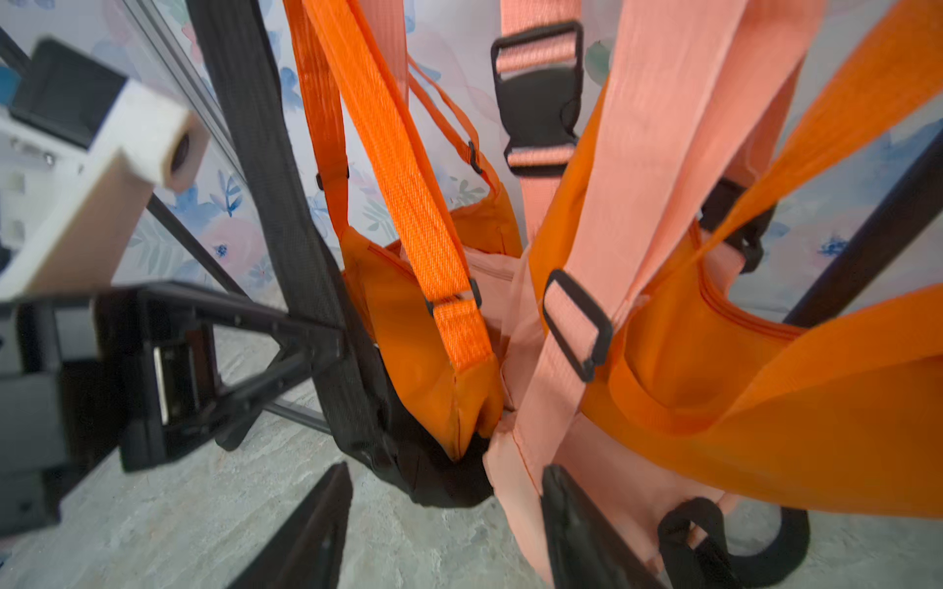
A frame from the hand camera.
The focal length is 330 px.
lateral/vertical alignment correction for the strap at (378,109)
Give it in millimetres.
31 left, 91 up
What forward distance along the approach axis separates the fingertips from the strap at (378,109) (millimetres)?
90
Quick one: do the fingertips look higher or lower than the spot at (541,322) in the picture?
lower
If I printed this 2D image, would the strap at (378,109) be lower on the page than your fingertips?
no
